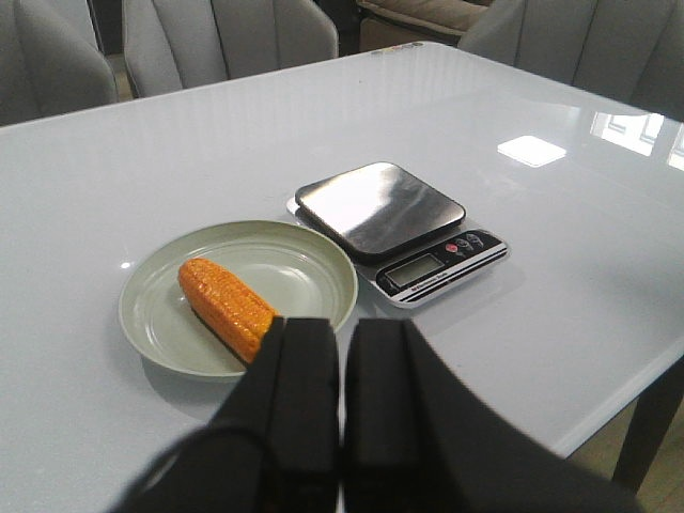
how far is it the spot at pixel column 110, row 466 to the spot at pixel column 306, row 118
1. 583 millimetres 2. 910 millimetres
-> 1.
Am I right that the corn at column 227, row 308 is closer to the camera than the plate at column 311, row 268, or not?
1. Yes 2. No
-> 1.
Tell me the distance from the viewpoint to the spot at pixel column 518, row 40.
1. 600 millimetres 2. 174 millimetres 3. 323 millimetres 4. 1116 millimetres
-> 4.
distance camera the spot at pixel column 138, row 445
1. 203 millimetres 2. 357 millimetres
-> 2.
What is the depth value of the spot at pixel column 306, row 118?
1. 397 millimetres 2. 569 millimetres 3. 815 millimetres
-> 3.
